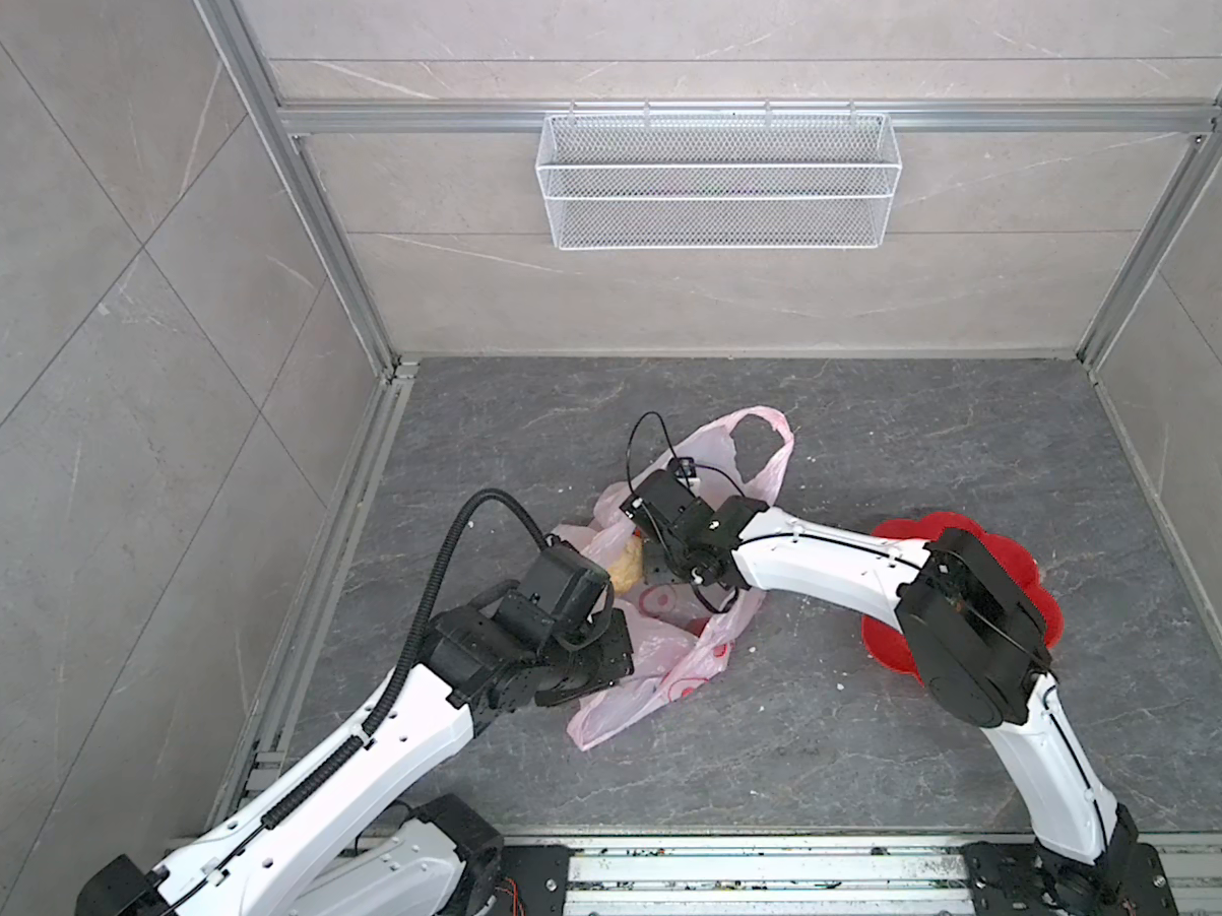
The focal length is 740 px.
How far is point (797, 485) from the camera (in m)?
1.072
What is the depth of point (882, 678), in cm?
89.0
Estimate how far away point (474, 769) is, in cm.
82.7
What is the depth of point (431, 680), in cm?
51.6
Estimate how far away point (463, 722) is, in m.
0.513
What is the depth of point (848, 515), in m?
1.041
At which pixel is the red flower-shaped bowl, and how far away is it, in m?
(1019, 563), 0.951 m
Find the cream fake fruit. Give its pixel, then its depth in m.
(628, 572), 0.916 m
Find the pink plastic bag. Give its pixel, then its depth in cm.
(685, 642), 82.6 cm
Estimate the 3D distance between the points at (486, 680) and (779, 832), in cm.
45.1
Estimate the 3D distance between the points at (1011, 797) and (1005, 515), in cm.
37.2
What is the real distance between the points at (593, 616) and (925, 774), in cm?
42.4
